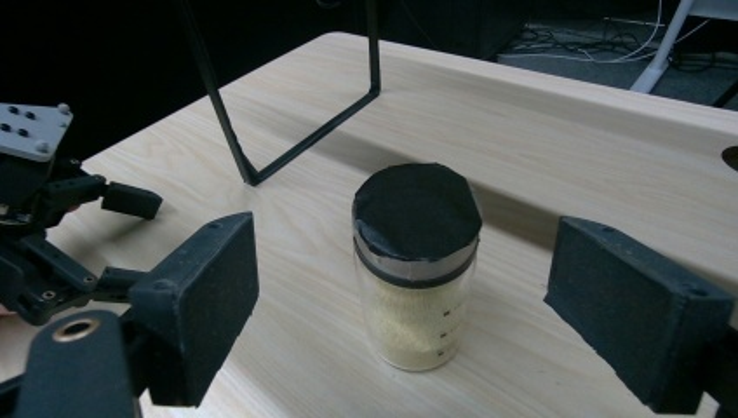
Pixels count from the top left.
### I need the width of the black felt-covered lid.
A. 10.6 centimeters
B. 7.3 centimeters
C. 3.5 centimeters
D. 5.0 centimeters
D

